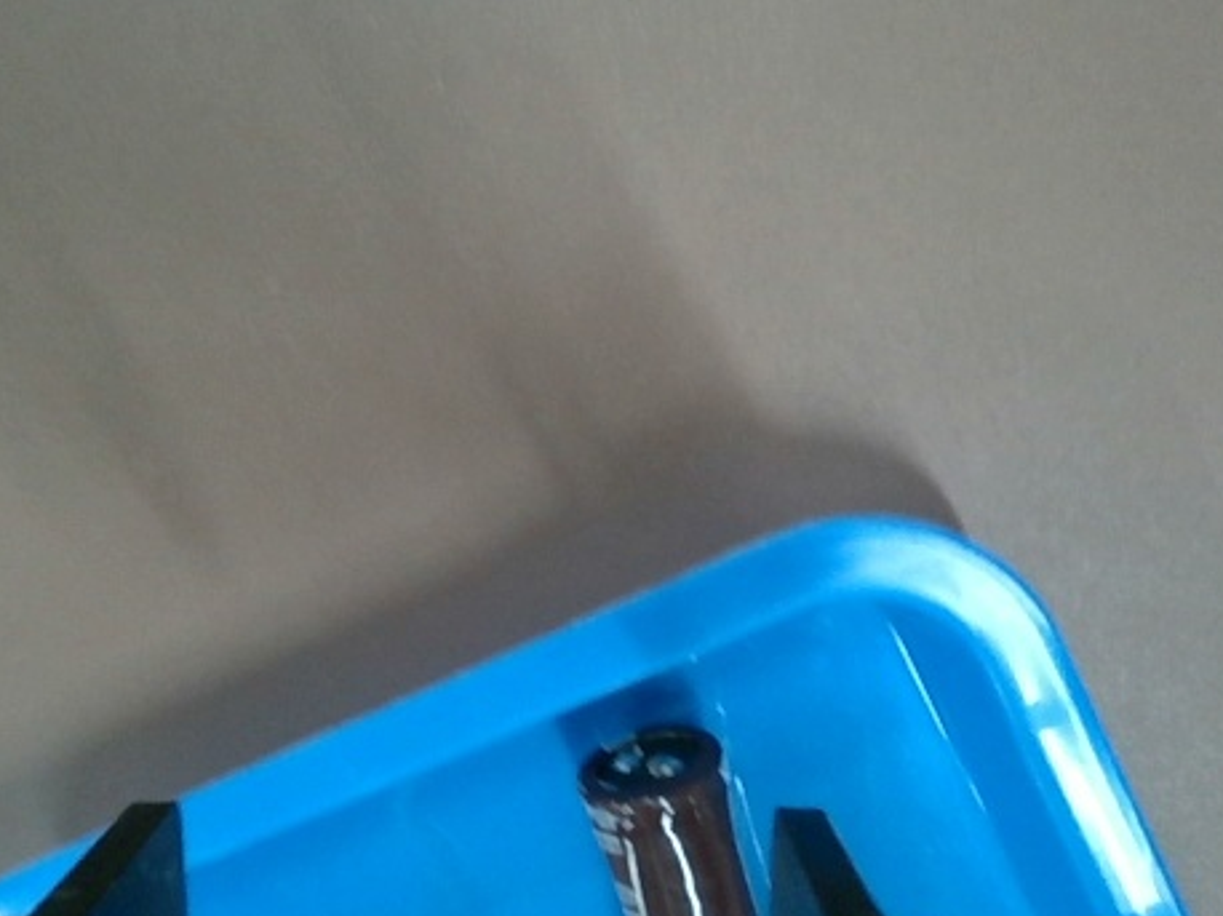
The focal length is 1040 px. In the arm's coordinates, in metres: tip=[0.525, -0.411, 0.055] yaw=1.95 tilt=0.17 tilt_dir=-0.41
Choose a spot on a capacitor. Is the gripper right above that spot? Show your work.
Capacitor: at (682, 906)
Where the gripper would land: (528, 708)
Gap right in the picture ≈ 0.033 m
Gap up in the picture ≈ -0.028 m
Picture right, in the arm's axes = (cos(yaw), sin(yaw)) = (cos(1.95), sin(1.95)) = (-0.370, 0.929)
Picture up, in the arm's axes = (-sin(yaw), cos(yaw)) = (-0.929, -0.370)
Move = gap right × picture right + gap up × picture up = 0.033 × (-0.370, 0.929) + (-0.028) × (-0.929, -0.370) = (0.014, 0.041) m
Target = tip + move = (0.525, -0.411) + (0.014, 0.041) = (0.539, -0.370) m
Length of the move = √(0.014² + 0.041²) = 0.043 m
Lined up (within 0.02 m)? 0.043 ≥ 0.02, so no
